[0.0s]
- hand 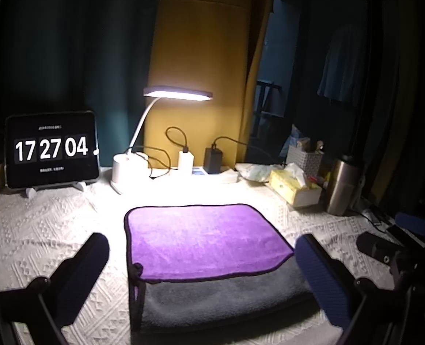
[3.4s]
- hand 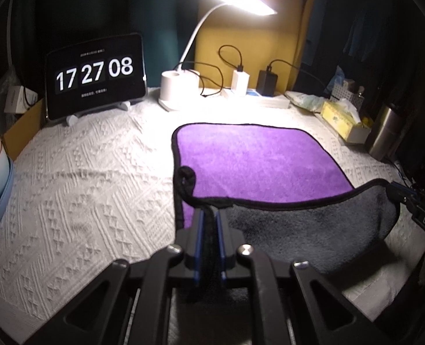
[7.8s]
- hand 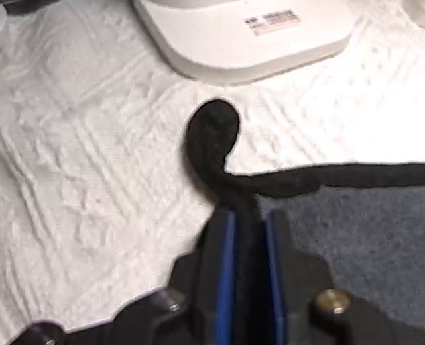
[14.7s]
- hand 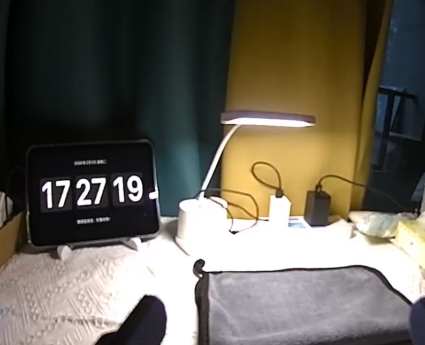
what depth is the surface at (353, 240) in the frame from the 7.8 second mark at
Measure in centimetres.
12.9 centimetres
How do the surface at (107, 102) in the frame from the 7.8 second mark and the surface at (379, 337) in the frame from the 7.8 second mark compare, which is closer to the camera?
the surface at (379, 337) in the frame from the 7.8 second mark
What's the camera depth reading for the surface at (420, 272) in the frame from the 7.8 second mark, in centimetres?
12.2 centimetres
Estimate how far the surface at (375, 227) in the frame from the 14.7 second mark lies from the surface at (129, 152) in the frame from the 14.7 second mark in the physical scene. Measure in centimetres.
51.3 centimetres
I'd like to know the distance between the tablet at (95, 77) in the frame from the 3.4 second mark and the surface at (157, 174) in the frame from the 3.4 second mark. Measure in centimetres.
30.2 centimetres
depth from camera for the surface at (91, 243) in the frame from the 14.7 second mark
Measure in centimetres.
56.4 centimetres
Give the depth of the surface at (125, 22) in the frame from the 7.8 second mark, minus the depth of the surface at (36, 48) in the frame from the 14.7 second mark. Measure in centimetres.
-36.4 centimetres
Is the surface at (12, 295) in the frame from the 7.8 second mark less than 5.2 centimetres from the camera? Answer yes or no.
no
